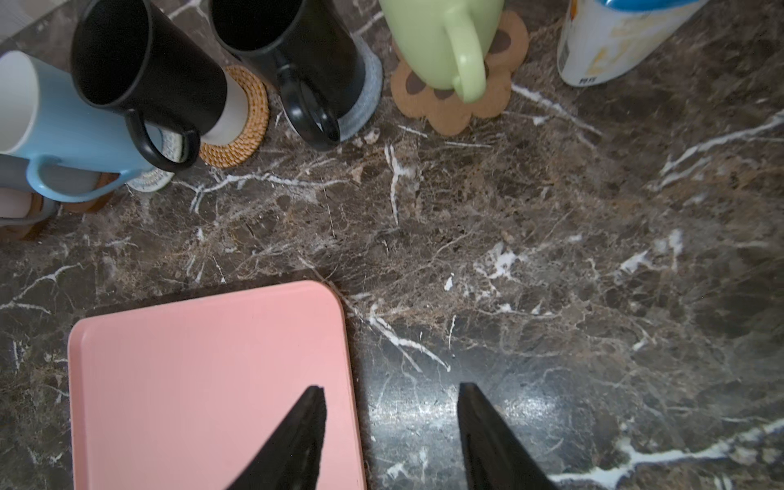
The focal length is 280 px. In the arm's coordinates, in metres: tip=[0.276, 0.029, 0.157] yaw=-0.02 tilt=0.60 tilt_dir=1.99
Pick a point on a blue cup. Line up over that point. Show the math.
Blue cup: at (66, 125)
Where the gripper would land: (438, 316)
Offset right in the picture ≈ -0.314 m
Offset up in the picture ≈ 0.161 m
Picture right, in the arm's axes = (cos(yaw), sin(yaw)) = (cos(-0.02), sin(-0.02)) = (1.000, -0.020)
Picture up, in the arm's axes = (-sin(yaw), cos(yaw)) = (0.020, 1.000)
Move = offset right * picture right + offset up * picture up = -0.314 * (1.000, -0.020) + 0.161 * (0.020, 1.000) = (-0.311, 0.167) m
Target = tip + move = (0.276, 0.029) + (-0.311, 0.167) = (-0.035, 0.196) m
Distance to move = sqrt((-0.311)^2 + 0.167^2) = 0.353 m
Lined up before the move (within 0.02 m)? 0.353 >= 0.02, so no
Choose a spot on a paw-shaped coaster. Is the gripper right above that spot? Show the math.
Paw-shaped coaster: at (420, 101)
Where the gripper would land: (438, 316)
Offset right in the picture ≈ -0.012 m
Offset up in the picture ≈ 0.179 m
Picture right, in the arm's axes = (cos(yaw), sin(yaw)) = (cos(-0.02), sin(-0.02)) = (1.000, -0.020)
Picture up, in the arm's axes = (-sin(yaw), cos(yaw)) = (0.020, 1.000)
Move = offset right * picture right + offset up * picture up = -0.012 * (1.000, -0.020) + 0.179 * (0.020, 1.000) = (-0.008, 0.179) m
Target = tip + move = (0.276, 0.029) + (-0.008, 0.179) = (0.268, 0.208) m
Distance to move = sqrt((-0.008)^2 + 0.179^2) = 0.179 m
Lined up (within 0.02 m)? 0.179 >= 0.02, so no
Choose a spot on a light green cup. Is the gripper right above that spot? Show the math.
Light green cup: at (442, 31)
Where the gripper would land: (438, 316)
Offset right in the picture ≈ 0.016 m
Offset up in the picture ≈ 0.168 m
Picture right, in the arm's axes = (cos(yaw), sin(yaw)) = (cos(-0.02), sin(-0.02)) = (1.000, -0.020)
Picture up, in the arm's axes = (-sin(yaw), cos(yaw)) = (0.020, 1.000)
Move = offset right * picture right + offset up * picture up = 0.016 * (1.000, -0.020) + 0.168 * (0.020, 1.000) = (0.019, 0.168) m
Target = tip + move = (0.276, 0.029) + (0.019, 0.168) = (0.295, 0.197) m
Distance to move = sqrt(0.019^2 + 0.168^2) = 0.169 m
Lined up (within 0.02 m)? 0.169 >= 0.02, so no
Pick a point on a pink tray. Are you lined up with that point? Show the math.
Pink tray: at (189, 376)
Where the gripper would land: (438, 316)
Offset right in the picture ≈ -0.276 m
Offset up in the picture ≈ -0.073 m
Picture right, in the arm's axes = (cos(yaw), sin(yaw)) = (cos(-0.02), sin(-0.02)) = (1.000, -0.020)
Picture up, in the arm's axes = (-sin(yaw), cos(yaw)) = (0.020, 1.000)
Move = offset right * picture right + offset up * picture up = -0.276 * (1.000, -0.020) + (-0.073) * (0.020, 1.000) = (-0.277, -0.067) m
Target = tip + move = (0.276, 0.029) + (-0.277, -0.067) = (-0.001, -0.038) m
Distance to move = sqrt((-0.277)^2 + (-0.067)^2) = 0.285 m
Lined up (within 0.02 m)? 0.285 >= 0.02, so no
